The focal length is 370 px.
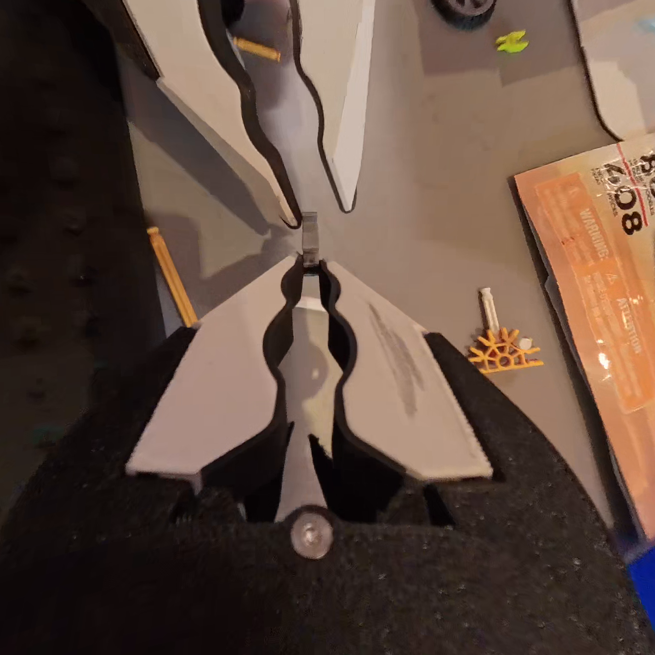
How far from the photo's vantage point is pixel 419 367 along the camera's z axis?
8.7cm

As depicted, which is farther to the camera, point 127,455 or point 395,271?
point 395,271

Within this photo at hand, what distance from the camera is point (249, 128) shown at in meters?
0.116

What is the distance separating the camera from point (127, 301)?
0.162 meters

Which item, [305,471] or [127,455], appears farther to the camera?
[305,471]

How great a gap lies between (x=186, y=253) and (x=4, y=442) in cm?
10.8

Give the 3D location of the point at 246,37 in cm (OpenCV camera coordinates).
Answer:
(-4.4, -15.8, 18.6)

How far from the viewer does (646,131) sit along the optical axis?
0.254 metres

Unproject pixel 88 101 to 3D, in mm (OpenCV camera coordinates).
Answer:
(-108, -102, 154)

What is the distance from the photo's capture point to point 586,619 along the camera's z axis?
50 mm

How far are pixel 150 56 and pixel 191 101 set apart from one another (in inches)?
0.63

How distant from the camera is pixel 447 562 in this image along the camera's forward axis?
52 mm

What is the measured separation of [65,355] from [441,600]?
0.538 ft

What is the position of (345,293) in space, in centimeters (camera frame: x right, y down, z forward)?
(0.5, -1.1, 11.1)

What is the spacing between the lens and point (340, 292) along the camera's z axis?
0.112 m

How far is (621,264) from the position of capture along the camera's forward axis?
0.234 metres

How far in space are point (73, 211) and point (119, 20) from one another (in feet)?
0.273

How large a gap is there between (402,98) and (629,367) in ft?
0.693

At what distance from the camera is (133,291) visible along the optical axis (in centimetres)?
16.4

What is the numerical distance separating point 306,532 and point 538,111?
0.935 ft
